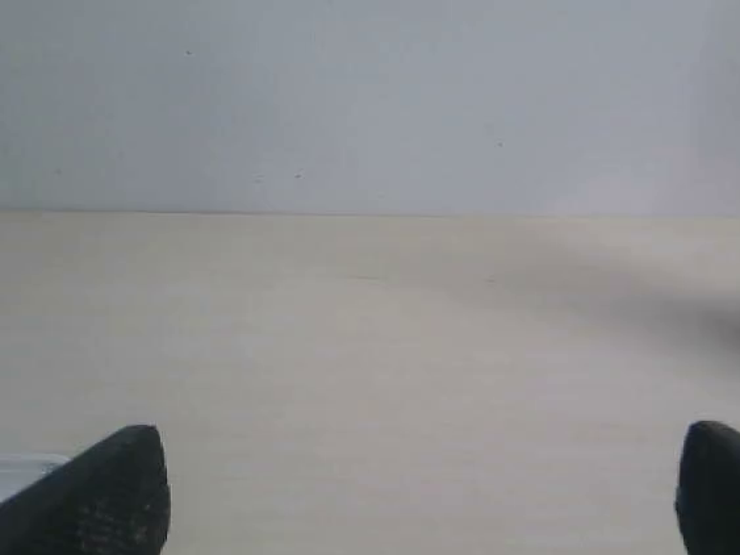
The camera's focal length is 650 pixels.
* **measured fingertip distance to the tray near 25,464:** 338 mm
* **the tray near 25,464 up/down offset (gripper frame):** 147 mm down
